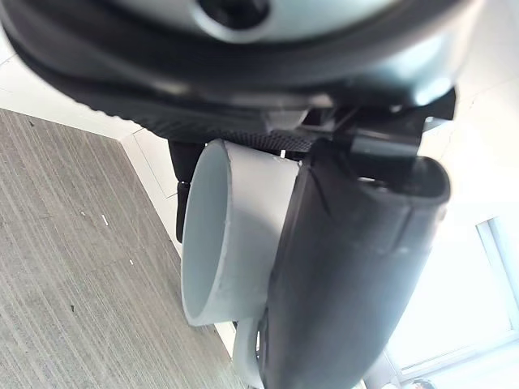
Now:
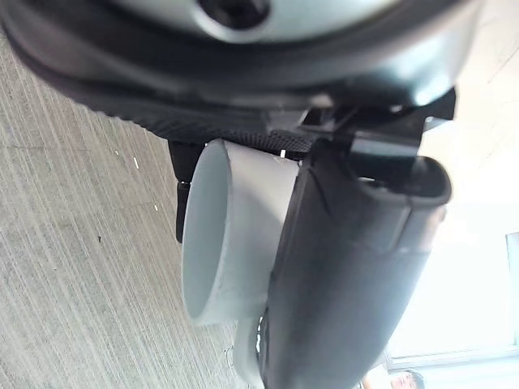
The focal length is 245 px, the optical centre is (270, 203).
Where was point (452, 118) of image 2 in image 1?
on the gripper
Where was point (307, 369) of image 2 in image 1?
moved
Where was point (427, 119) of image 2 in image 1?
on the gripper
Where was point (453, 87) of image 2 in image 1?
on the gripper
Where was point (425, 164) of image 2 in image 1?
on the gripper
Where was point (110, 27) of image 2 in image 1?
on the gripper
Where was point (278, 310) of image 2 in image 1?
on the gripper
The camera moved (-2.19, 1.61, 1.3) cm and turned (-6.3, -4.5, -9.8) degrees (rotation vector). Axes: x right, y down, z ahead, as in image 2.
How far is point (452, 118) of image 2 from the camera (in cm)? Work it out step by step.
In image 1: it moves with the camera, so can't triangulate
Estimated depth ≈ 6.8 cm
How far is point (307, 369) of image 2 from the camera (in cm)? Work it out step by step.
In image 1: it moved, so can't triangulate
Estimated depth ≈ 7.0 cm
